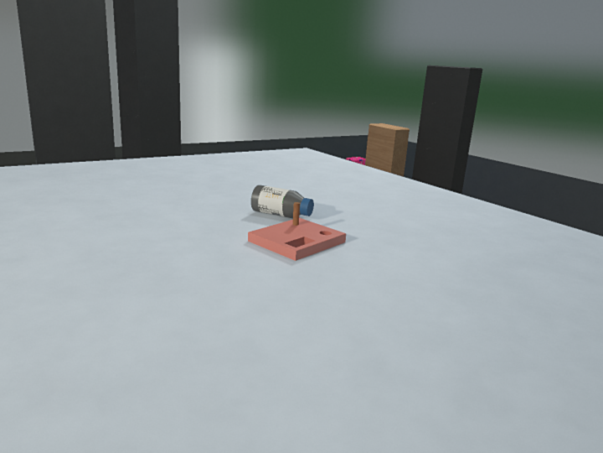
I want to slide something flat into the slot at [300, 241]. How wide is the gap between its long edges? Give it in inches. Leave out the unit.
0.9
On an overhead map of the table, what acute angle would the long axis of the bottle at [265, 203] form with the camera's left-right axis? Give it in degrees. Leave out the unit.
24
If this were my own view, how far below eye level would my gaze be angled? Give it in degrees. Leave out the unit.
19
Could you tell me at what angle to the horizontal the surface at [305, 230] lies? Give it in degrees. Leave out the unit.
0
